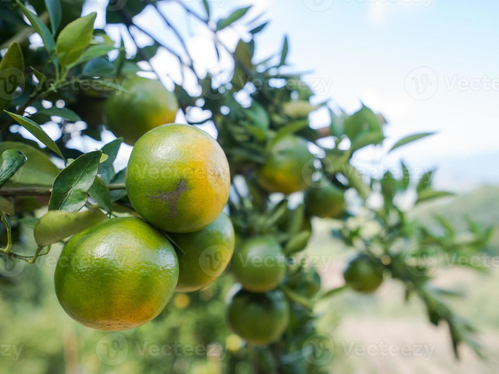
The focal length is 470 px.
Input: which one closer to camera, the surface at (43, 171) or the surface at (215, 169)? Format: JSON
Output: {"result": "surface at (215, 169)"}
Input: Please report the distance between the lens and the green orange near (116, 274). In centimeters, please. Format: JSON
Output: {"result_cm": 25}
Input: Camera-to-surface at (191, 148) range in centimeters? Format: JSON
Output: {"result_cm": 27}
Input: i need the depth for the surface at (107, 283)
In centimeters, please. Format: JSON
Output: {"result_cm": 25}
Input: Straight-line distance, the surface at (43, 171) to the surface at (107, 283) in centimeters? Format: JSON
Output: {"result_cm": 12}
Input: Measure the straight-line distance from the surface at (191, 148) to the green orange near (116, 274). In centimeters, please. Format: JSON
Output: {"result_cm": 8}
